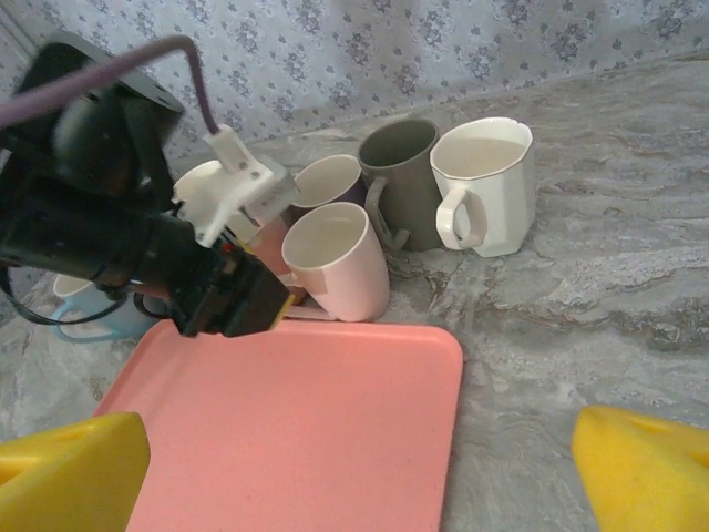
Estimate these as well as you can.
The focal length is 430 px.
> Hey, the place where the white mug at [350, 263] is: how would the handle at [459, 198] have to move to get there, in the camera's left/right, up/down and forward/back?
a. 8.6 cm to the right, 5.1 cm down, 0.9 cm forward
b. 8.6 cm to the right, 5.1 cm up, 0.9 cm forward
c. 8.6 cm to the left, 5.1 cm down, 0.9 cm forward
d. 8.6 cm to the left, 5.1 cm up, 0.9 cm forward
c
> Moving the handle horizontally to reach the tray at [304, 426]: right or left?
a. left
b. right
a
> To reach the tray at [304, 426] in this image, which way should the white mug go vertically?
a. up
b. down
b
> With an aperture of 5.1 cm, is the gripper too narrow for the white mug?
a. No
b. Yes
b
